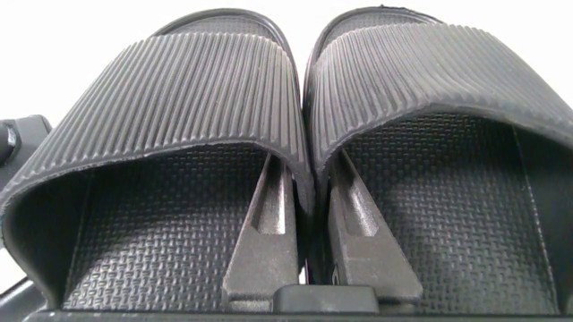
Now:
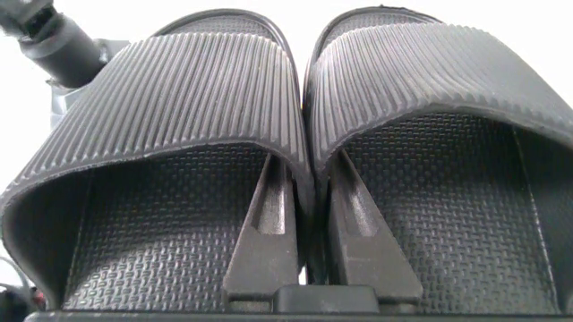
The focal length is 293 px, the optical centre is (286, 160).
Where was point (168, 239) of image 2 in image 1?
moved
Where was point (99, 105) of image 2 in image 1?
on the gripper
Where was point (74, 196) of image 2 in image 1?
on the gripper
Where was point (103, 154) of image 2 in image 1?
on the gripper
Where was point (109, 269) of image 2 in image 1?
moved
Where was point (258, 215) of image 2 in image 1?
on the gripper
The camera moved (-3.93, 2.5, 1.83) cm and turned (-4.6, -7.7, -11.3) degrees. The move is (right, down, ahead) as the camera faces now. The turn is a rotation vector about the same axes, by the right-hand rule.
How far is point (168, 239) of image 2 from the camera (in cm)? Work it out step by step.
Match in image 1: it moved, so can't triangulate
Estimated depth ≈ 10.1 cm
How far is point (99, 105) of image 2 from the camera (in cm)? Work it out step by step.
Match in image 1: it moves with the camera, so can't triangulate
Estimated depth ≈ 8.2 cm
